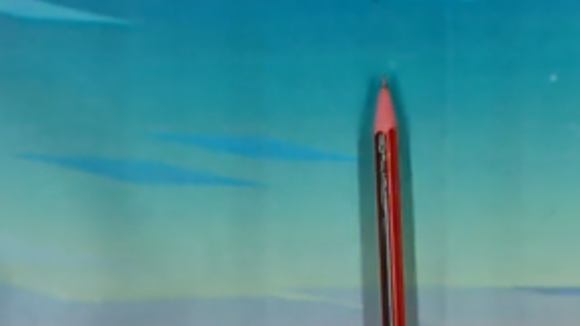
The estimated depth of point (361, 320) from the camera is 11.0 in.
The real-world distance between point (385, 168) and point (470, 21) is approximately 2.1 in.
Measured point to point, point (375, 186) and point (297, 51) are 1.9 in apart.
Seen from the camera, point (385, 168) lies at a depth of 11.0 in.
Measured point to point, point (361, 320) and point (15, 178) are 4.5 in apart.
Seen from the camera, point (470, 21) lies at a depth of 11.0 in.
